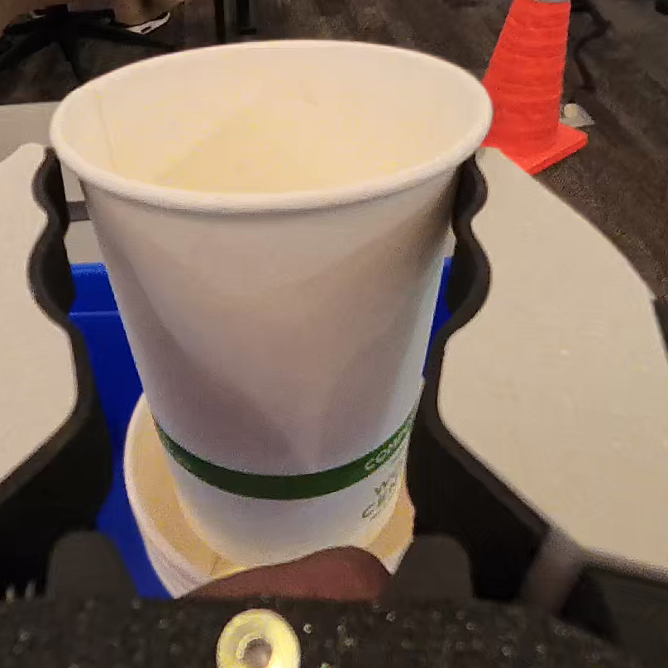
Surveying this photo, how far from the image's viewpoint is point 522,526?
7.1cm

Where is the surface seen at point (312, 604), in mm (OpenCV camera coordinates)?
(-2, 20, 58)

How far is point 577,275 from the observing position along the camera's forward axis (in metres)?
0.096

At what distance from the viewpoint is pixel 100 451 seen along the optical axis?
7.8cm

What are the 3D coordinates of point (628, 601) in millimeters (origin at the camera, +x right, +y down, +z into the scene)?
(24, 21, 66)

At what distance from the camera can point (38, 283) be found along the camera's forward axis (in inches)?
3.39

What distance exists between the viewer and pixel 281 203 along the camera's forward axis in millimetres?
98

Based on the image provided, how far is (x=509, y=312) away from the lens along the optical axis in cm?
9.0

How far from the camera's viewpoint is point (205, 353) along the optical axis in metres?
0.123

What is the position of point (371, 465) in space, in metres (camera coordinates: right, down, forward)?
(0.007, 0.026, 0.155)

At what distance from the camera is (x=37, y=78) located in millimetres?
1978

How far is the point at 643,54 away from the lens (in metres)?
2.223
